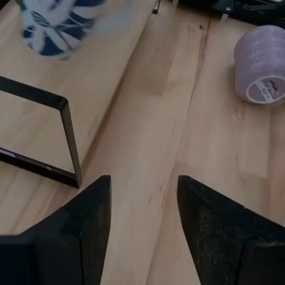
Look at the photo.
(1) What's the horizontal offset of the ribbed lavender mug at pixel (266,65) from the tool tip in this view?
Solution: I'd say 19.3 cm right.
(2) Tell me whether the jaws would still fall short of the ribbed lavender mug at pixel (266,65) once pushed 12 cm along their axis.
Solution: Yes.
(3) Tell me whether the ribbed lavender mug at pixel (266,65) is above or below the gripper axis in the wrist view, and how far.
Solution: Offset is 3.8 cm up.
